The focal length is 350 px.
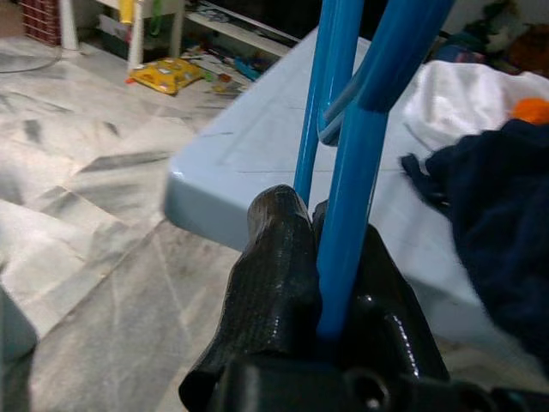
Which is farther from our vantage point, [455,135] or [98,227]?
[98,227]

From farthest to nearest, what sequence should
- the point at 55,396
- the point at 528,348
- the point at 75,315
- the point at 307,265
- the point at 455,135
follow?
the point at 75,315 → the point at 55,396 → the point at 455,135 → the point at 528,348 → the point at 307,265

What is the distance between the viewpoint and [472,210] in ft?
0.781

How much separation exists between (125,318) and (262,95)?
2.439ft

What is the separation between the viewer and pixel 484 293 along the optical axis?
216 mm

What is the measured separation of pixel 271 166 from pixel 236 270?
186mm

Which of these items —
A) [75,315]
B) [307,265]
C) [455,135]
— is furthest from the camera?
[75,315]

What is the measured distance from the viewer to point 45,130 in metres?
1.261

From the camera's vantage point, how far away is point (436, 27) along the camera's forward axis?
70mm

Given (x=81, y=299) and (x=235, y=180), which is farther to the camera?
(x=81, y=299)

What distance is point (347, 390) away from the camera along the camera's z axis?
0.208 feet

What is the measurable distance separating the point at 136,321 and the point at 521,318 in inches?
33.53

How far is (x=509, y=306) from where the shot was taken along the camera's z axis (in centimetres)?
20.3

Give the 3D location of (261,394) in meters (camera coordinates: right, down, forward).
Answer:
(-0.002, 0.033, 0.060)

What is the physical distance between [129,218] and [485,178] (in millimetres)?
1052

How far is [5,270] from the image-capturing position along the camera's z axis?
857 millimetres

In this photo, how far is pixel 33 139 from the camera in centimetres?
120.6

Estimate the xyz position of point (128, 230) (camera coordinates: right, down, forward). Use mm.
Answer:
(-446, 81, 1058)

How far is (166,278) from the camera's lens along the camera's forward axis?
973 millimetres

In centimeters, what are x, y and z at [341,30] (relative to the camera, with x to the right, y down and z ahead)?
(2.1, -5.2, 10.4)

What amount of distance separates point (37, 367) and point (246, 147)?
2.558 ft

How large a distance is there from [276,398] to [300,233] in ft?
0.098

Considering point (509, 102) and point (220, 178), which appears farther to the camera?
point (509, 102)
